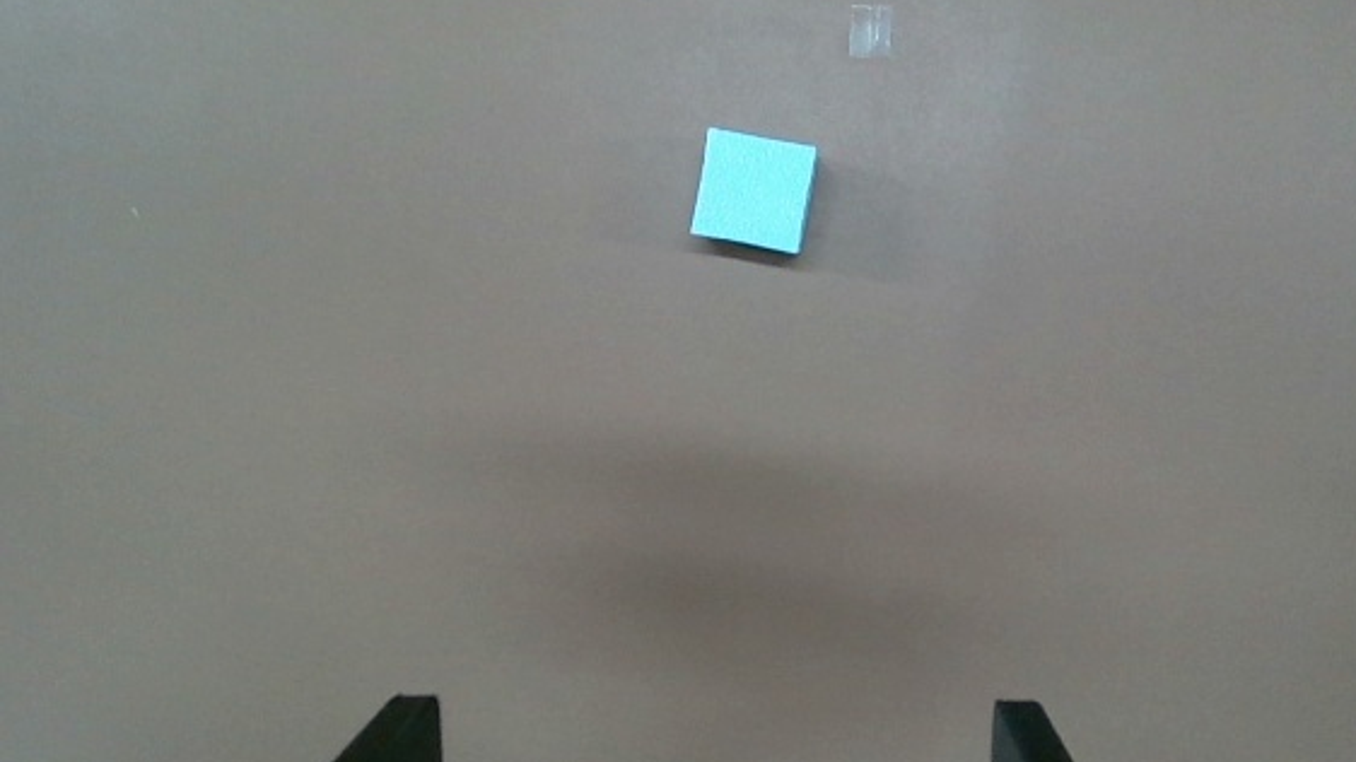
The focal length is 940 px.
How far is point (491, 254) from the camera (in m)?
0.587
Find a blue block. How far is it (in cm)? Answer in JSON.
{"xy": [758, 179], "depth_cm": 53.5}
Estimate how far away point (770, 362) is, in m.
0.590
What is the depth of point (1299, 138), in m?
0.555
